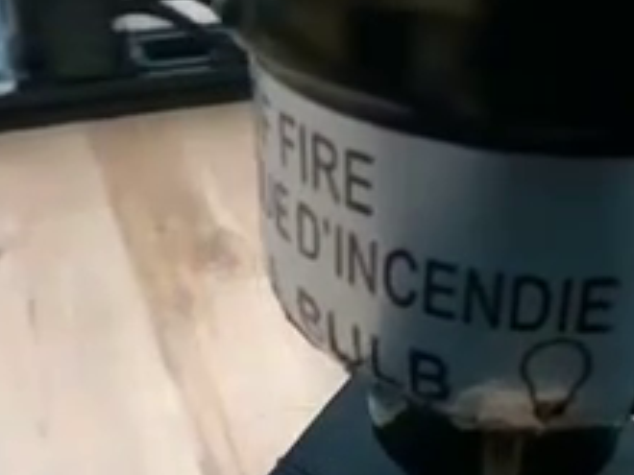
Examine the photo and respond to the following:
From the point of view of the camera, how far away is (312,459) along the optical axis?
74mm

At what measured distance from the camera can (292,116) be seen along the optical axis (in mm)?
63

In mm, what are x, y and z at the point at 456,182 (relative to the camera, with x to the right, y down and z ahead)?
(9, -3, 57)

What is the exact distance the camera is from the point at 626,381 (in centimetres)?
6.3

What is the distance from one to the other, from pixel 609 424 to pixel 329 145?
3.2 cm

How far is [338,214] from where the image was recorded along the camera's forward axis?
63 millimetres

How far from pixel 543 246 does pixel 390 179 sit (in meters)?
0.011

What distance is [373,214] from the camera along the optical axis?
61 millimetres

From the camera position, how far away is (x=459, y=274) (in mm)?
60

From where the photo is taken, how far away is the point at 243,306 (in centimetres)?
32.3

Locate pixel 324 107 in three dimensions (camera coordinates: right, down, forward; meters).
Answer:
(0.001, -0.008, 0.060)

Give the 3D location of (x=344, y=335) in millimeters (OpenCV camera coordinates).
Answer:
(2, 7, 67)

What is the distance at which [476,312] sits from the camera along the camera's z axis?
6.1cm

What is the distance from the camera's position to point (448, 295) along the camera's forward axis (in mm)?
61
